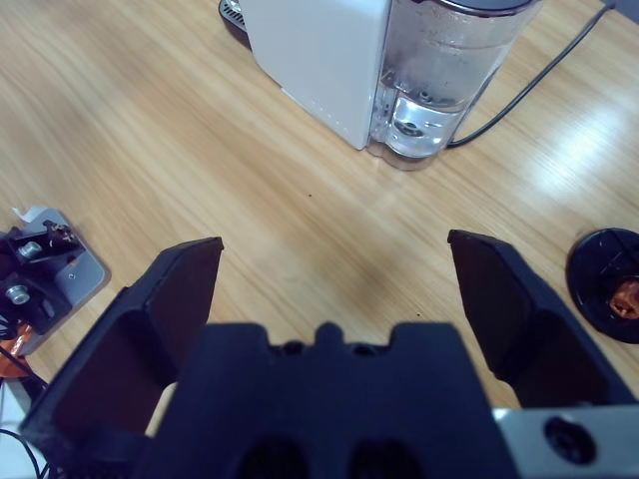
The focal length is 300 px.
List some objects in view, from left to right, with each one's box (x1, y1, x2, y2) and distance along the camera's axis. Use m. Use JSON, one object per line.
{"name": "white coffee machine", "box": [220, 0, 541, 170], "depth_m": 0.229}
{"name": "black round plastic part", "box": [544, 417, 596, 465], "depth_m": 0.046}
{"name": "black round plastic part", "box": [566, 229, 639, 344], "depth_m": 0.276}

